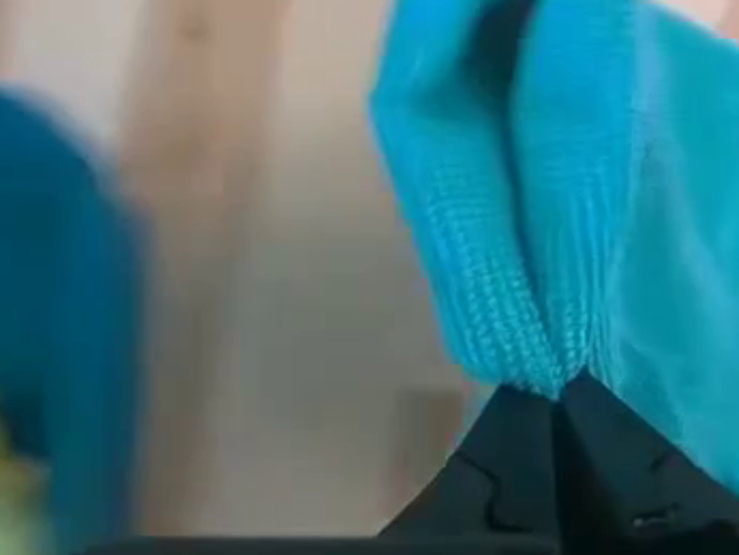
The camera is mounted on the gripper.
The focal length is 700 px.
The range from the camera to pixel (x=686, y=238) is 19 centimetres.
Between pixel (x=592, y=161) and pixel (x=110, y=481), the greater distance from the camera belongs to pixel (x=110, y=481).
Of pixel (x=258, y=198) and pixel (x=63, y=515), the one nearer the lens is pixel (x=63, y=515).
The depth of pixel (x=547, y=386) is 9 centimetres.
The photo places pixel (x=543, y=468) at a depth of 7 centimetres.
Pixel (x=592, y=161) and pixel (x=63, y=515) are 14 centimetres apart.
